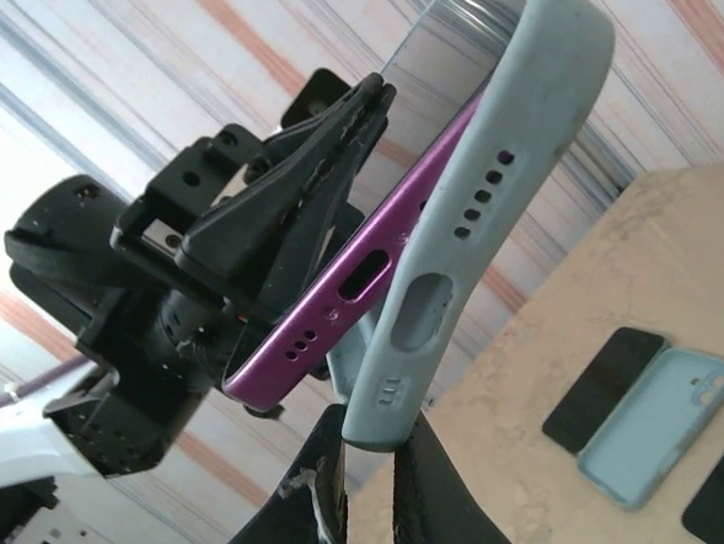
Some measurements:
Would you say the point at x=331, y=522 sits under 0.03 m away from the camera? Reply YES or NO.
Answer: NO
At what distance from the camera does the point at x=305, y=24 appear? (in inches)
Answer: approx. 28.2 in
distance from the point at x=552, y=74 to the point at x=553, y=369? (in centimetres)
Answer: approx. 58.2 cm
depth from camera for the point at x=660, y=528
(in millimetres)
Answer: approx. 356 mm
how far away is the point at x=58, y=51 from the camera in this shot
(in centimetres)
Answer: approx. 67.5 cm
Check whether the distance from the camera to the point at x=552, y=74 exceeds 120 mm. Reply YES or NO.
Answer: NO
